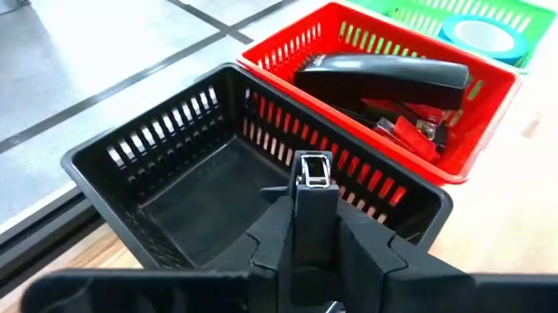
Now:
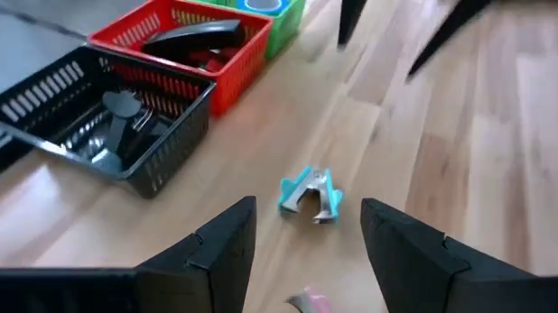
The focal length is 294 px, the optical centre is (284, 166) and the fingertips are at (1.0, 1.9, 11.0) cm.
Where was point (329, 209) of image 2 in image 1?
out of view
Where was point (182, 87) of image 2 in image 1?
[362, 173]
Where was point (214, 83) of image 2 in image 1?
[450, 201]
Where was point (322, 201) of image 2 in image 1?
out of view
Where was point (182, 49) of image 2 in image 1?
[358, 92]
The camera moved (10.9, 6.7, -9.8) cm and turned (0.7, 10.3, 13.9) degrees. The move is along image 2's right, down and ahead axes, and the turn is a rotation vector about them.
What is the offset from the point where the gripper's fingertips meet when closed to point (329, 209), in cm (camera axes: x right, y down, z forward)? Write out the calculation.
Match in image 1: out of view, so can't triangulate
Depth ≈ 21.2 cm
Right of the camera = (x - centre x) × depth / focal length = (329 - 284) × 21.2 / 294 = 3.2 cm
Down from the camera = (y - centre y) × depth / focal length = (209 - 166) × 21.2 / 294 = 3.1 cm
From the fingertips = (right, down, depth) - fingertips = (3.2, 3.1, 21.2) - (1.0, 1.9, 11.0) = (2.2, 1.2, 10.2) cm
Would the fingertips close on that exact spot? no
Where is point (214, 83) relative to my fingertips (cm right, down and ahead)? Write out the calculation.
Match in image 1: (450, 201)
Lens distortion: small
Without the rotation = (450, 201) rotated by (-0.7, -10.3, -13.9) degrees = (390, 170)
Disparity in x = 390 - 214 = 176 px
Pixels from centre = 390 - 284 = 106 px
Depth = (focal length × move right - pixels from centre × move ahead) / disparity = (294 × 10.9 - 106 × (-9.8)) / 176 = (3204.6 - (-1038.8)) / 176 = 4243.4 / 176 = 24.1 cm
Right of the camera = (x - centre x) × depth / focal length = (214 - 284) × 24.1 / 294 = -5.7 cm
Down from the camera = (y - centre y) × depth / focal length = (83 - 166) × 24.1 / 294 = -6.8 cm
From the fingertips = (right, down, depth) - fingertips = (-5.7, -6.8, 24.1) - (1.0, 1.9, 11.0) = (-6.7, -8.7, 13.1) cm
Would the fingertips close on that exact spot? no
